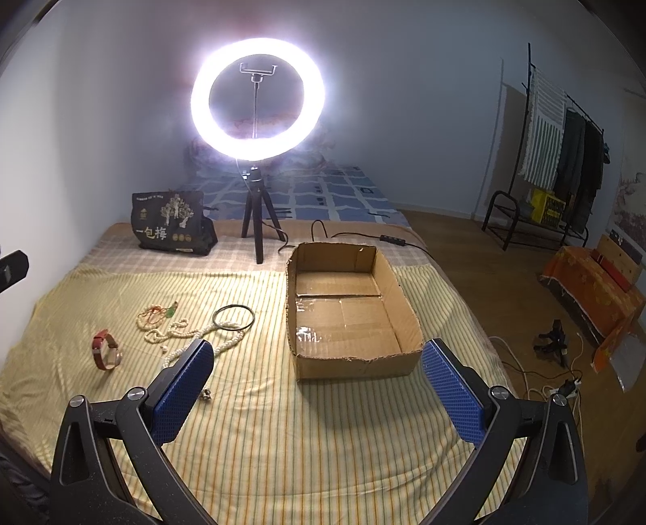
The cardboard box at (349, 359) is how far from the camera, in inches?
The estimated depth of the cardboard box at (349, 359) from the camera is 10 in.
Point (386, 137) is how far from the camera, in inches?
The estimated depth of point (386, 137) from the camera is 60 in.
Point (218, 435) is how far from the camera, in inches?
The estimated depth of point (218, 435) from the camera is 9 in.
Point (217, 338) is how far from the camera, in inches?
The estimated depth of point (217, 338) from the camera is 13 in.
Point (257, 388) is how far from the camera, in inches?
The estimated depth of point (257, 388) from the camera is 11 in.
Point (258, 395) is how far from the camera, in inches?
The estimated depth of point (258, 395) from the camera is 11 in.
